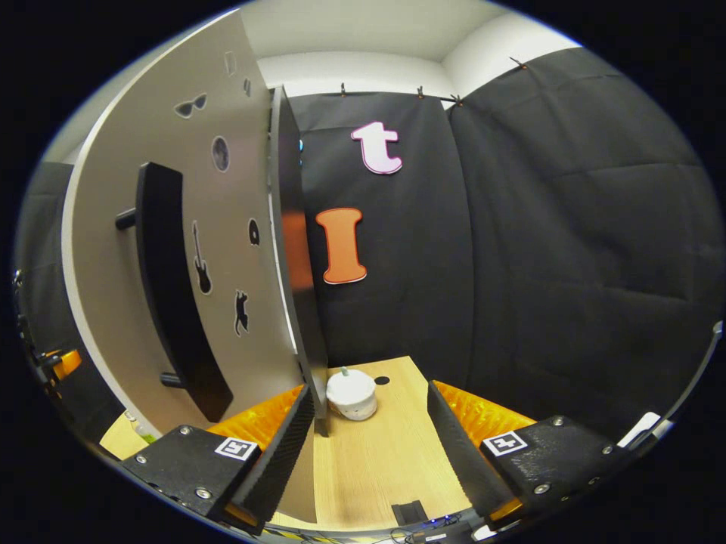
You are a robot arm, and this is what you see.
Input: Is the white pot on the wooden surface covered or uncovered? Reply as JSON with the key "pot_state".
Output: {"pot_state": "covered"}
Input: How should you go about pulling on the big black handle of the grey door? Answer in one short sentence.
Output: Grip the long bar firmly around its middle and pull steadily, letting your motion follow the door's swing.
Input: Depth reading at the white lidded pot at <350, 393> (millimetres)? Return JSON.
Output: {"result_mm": 583}
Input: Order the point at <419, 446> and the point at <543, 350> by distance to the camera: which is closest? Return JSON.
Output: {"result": "point at <419, 446>"}
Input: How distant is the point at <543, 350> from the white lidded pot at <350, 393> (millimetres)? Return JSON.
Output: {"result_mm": 670}
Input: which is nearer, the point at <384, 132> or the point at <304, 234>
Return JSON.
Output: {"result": "point at <304, 234>"}
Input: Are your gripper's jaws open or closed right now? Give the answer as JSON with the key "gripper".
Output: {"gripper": "open"}
